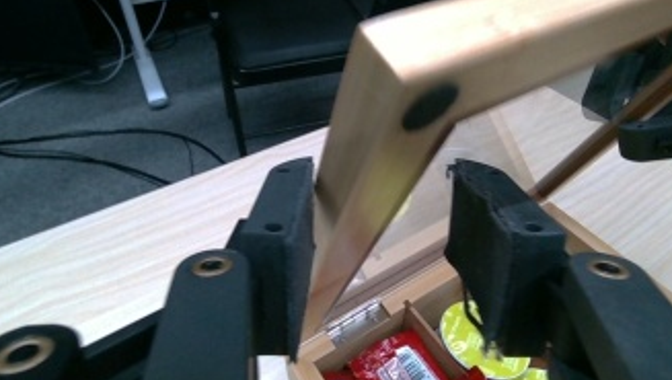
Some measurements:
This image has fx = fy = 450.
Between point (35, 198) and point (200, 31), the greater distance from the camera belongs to point (200, 31).
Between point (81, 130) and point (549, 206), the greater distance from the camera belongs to point (81, 130).
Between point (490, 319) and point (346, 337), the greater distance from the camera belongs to point (346, 337).
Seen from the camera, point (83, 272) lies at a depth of 15.2 in.
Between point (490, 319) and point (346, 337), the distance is 7.7 in.
